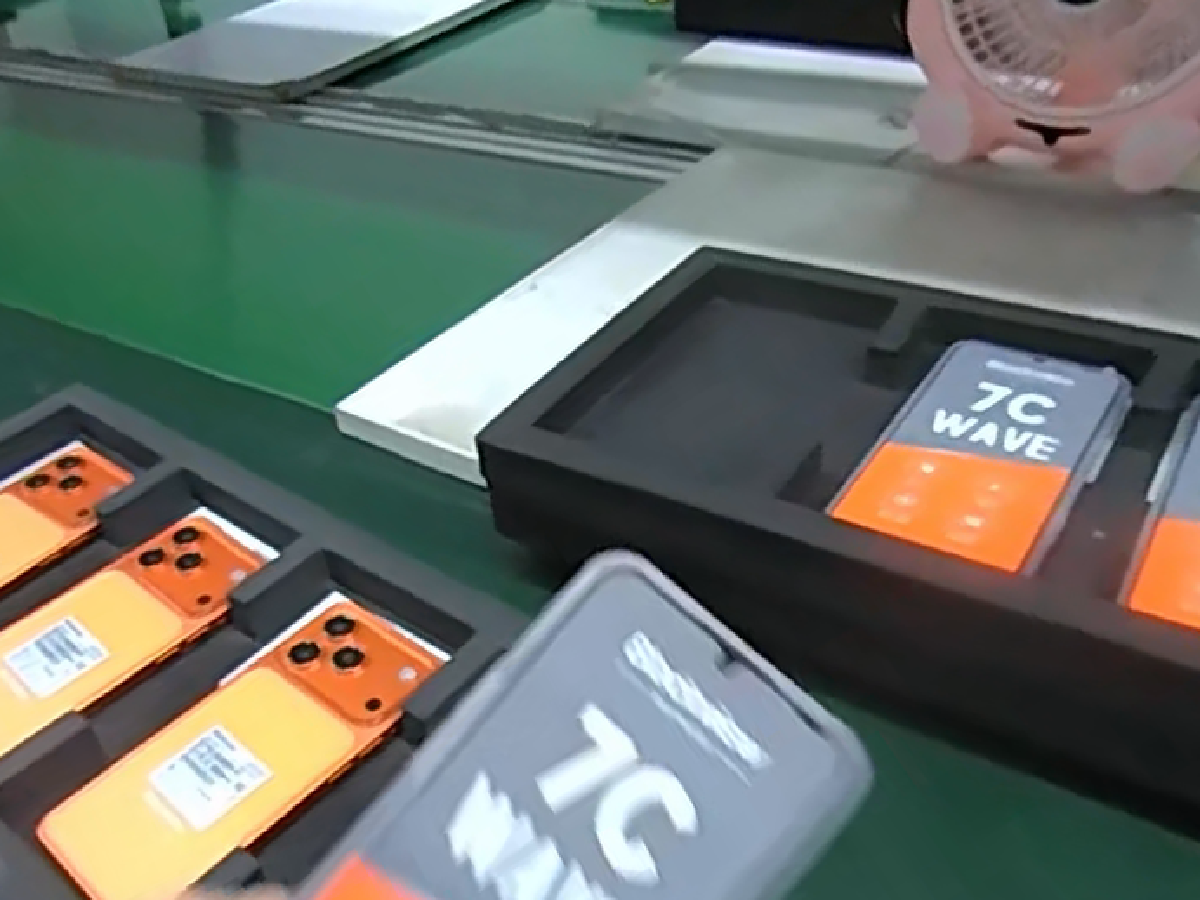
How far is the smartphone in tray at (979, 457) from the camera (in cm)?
48.8
